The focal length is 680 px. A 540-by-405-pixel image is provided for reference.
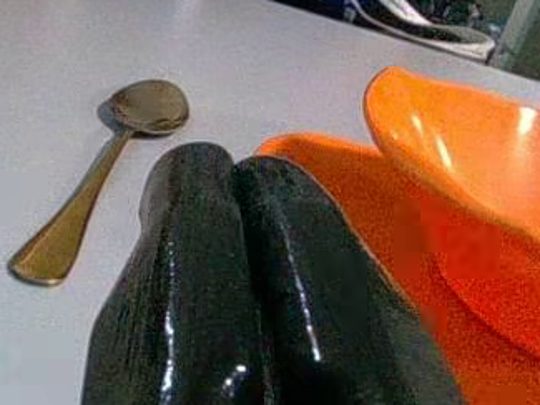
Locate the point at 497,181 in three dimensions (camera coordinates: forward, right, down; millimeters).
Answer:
(320, 102, -10)

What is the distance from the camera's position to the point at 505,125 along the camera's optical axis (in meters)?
0.33

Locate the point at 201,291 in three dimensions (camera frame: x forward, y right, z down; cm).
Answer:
(6.5, -0.7, 0.8)

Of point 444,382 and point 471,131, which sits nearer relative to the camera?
point 444,382

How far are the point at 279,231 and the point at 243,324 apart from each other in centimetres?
1.4

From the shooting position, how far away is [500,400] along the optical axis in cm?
22.3

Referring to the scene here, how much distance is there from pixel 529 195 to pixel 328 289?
0.28 m

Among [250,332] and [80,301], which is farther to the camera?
[80,301]

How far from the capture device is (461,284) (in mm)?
252

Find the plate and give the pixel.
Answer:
(348, 198)

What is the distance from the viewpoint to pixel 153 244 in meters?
0.07

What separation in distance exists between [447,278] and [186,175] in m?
0.20

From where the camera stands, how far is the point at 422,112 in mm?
306

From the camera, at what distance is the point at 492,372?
9.24 inches

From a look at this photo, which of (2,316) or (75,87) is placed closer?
(2,316)

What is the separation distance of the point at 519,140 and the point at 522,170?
0.01 metres

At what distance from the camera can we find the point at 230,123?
377 mm

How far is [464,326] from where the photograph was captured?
0.832 feet
